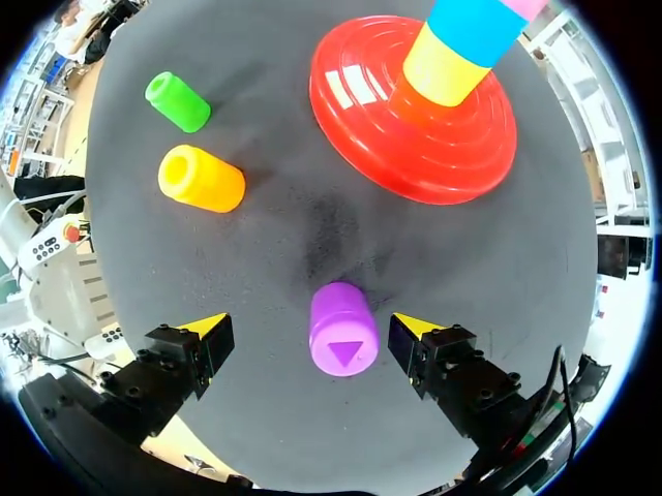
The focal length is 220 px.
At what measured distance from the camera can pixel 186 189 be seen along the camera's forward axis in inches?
3.31

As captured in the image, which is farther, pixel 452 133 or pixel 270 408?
pixel 270 408

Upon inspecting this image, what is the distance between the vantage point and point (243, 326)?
0.137 meters

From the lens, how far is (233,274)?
136 millimetres

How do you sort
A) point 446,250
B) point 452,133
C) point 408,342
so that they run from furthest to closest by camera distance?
point 446,250
point 452,133
point 408,342

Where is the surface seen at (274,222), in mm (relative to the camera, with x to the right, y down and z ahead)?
(-27, -12, 133)

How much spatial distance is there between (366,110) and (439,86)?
49 millimetres

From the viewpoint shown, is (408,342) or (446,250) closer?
(408,342)

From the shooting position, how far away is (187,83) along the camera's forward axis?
0.131 m

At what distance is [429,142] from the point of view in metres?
0.104

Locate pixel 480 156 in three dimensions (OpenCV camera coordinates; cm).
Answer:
(10.4, -5.5, 10.4)

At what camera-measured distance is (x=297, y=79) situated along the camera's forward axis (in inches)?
5.00

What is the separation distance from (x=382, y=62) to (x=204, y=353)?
184 millimetres

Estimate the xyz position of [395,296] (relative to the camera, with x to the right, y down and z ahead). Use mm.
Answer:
(49, 35, 130)

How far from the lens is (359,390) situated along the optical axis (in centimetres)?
13.4

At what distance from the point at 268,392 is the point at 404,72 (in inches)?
9.66

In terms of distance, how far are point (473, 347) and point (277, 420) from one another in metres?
0.166

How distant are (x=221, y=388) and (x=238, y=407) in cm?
2.5

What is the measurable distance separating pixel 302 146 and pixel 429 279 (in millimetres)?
119

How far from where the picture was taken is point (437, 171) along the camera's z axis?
0.105 metres

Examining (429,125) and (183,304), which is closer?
(429,125)

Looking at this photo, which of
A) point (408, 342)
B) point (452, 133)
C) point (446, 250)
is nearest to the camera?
point (408, 342)

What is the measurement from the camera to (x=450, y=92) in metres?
0.089
